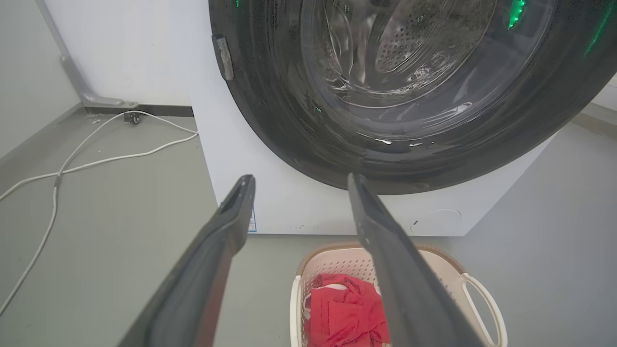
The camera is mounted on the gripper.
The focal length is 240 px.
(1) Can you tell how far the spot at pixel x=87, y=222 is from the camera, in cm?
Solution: Approximately 63.4 cm.
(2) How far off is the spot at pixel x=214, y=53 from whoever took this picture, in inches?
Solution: It's roughly 11.8 in from the lens.
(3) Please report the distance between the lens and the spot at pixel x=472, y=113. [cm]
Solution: That's 36.1 cm.
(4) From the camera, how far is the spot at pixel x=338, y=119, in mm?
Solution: I'd say 374 mm.
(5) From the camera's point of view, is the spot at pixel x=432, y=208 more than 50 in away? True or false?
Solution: False
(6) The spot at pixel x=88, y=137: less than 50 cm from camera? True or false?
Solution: False
